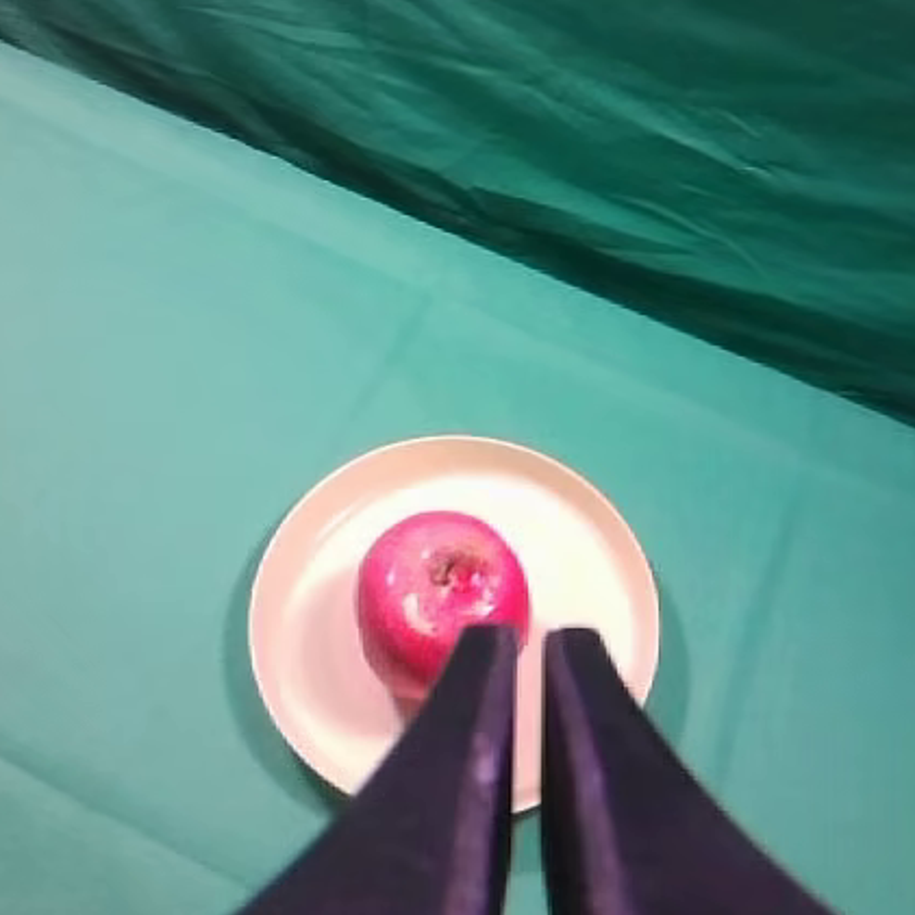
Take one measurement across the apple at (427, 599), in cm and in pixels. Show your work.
Real span ≈ 6.6 cm
Edges: (363, 638), (512, 548)
Span in the image = √((512 − 363)² + (638 − 548)²) = 174 px
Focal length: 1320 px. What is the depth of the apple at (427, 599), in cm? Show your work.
Distance = focal length × real span / span in the image = 1320 × 6.6 / 174 = 50.1 cm
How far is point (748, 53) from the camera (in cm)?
55.1
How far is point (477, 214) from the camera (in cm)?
67.5
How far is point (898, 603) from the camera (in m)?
0.573
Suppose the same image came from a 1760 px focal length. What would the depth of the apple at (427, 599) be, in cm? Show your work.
Distance = focal length × real span / span in the image = 1760 × 6.6 / 174 = 66.8 cm
